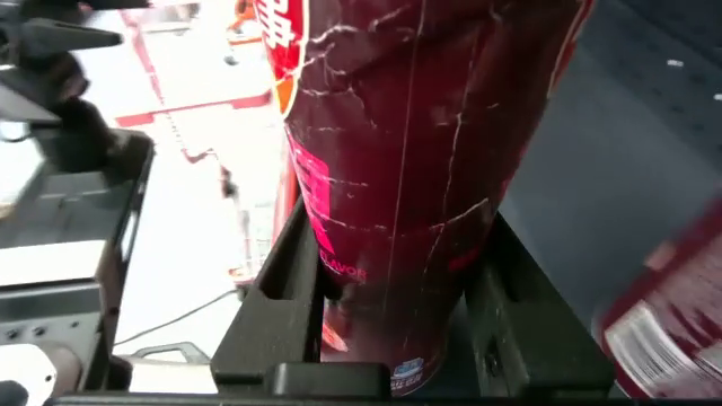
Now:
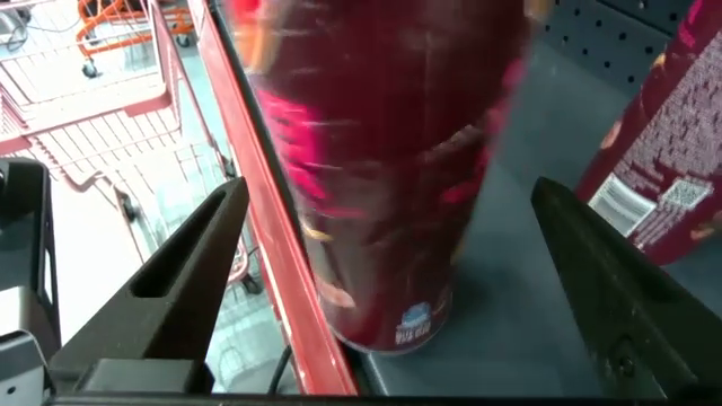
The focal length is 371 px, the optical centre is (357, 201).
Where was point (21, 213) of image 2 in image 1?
[123, 179]
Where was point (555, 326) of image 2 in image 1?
out of view
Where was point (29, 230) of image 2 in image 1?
[126, 195]
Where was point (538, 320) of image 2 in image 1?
out of view
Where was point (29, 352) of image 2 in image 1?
[93, 297]
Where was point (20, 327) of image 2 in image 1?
[95, 275]
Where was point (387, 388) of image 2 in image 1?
out of view
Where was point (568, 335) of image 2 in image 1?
out of view
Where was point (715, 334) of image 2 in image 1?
on the gripper
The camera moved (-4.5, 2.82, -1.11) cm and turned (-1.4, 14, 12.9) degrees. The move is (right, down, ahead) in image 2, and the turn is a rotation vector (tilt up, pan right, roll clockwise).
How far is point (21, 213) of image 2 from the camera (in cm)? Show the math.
Same point in image 1: (123, 179)
Lens distortion: small
With the camera's turn undone = (123, 179) rotated by (1.4, -14, -12.9) degrees = (-30, 240)
Shift in x = -30 - 21 = -51 px
Pixels from centre = -30 - 357 = -387 px
Depth = (focal length × move right - pixels from centre × move ahead) / shift = (371 × (-4.5) - (-387) × (-1.11)) / (-51) = (-1669.5 - 429.57) / (-51) = -2099.07 / (-51) = 41.2 cm
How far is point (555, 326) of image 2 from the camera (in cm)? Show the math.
Same point in image 1: out of view, so can't triangulate
Depth by eye ≈ 17.9 cm
